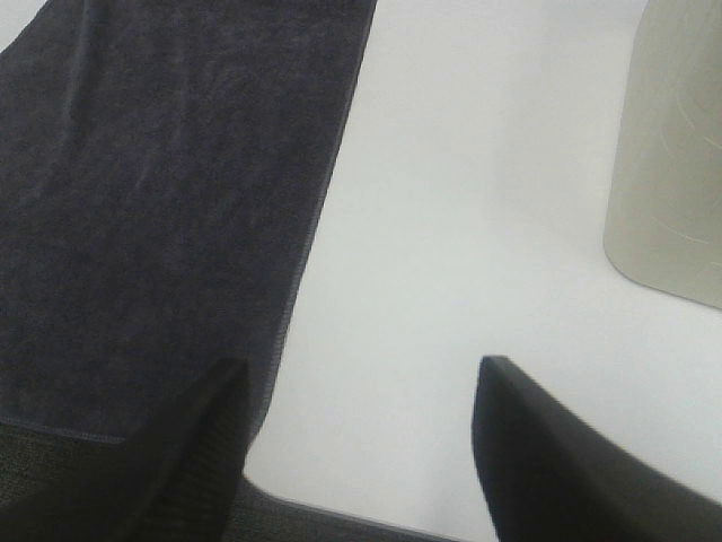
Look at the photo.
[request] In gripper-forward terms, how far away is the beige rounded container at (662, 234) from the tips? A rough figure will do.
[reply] 22 cm
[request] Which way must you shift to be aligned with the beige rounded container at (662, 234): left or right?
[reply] right
